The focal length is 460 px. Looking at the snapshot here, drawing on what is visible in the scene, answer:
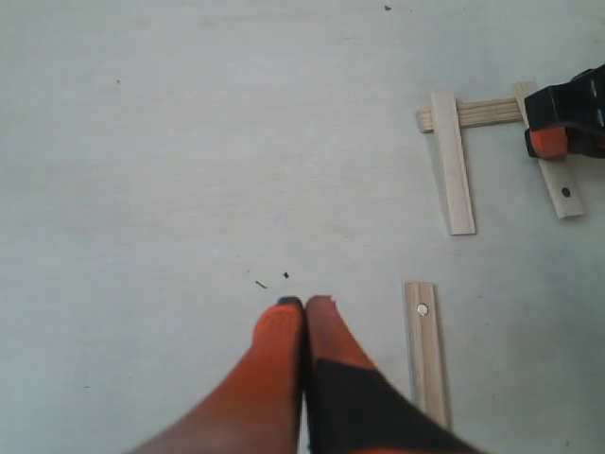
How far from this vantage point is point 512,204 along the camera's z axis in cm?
35.6

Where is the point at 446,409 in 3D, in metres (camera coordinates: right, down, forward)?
(0.093, 0.130, 0.301)

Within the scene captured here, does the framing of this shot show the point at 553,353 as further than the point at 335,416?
Yes

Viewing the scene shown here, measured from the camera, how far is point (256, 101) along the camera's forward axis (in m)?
0.347

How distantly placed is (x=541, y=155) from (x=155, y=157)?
280mm

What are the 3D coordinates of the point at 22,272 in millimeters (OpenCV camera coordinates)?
(-167, 40, 283)

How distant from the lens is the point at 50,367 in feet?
0.885

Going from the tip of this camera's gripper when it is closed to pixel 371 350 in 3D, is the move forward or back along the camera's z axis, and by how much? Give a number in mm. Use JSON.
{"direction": "forward", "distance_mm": 185}

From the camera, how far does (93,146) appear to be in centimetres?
31.5

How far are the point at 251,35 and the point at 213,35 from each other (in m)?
0.030

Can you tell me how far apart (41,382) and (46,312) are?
0.128 ft

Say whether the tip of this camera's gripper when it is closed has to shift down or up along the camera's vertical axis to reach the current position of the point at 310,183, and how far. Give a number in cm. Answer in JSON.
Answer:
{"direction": "up", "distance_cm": 4.8}

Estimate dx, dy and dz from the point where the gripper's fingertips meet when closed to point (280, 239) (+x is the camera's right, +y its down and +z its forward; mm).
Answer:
(-16, -9, 198)

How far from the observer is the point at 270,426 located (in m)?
0.064

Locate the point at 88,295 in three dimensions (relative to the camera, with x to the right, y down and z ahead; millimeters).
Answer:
(-129, 54, 285)

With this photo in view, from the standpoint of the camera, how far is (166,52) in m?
0.347

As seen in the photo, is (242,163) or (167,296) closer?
(167,296)

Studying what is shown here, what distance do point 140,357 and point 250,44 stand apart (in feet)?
0.778

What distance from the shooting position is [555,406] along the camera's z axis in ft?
1.028

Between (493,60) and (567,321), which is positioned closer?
(567,321)

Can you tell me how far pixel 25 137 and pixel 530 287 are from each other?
36.2cm

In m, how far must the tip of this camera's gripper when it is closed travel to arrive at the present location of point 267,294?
0.188

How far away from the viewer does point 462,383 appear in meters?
0.308

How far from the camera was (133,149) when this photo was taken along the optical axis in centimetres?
31.9

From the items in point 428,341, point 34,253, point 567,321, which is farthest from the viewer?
point 567,321

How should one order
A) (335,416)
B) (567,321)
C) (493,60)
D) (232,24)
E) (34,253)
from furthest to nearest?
1. (493,60)
2. (232,24)
3. (567,321)
4. (34,253)
5. (335,416)

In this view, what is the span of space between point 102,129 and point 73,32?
3.14 inches
